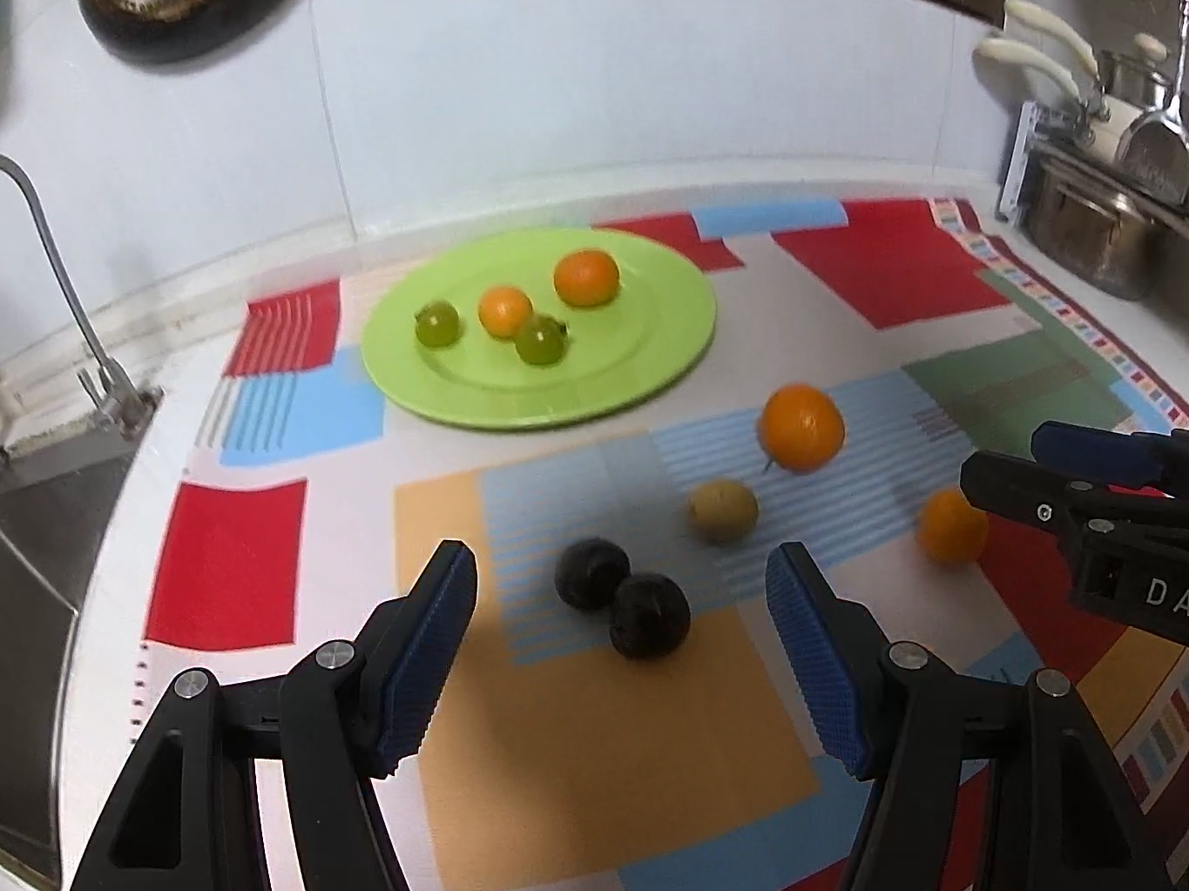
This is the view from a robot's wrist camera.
A bar sliding in from the right side of the image would reach which one last, the yellow-brown fruit near (x=724, y=509) or the small orange near (x=952, y=525)?
Answer: The yellow-brown fruit.
After turning this image a quarter turn clockwise, is the yellow-brown fruit near (x=724, y=509) below or above the small orange near (x=952, y=525)?
Answer: Above.
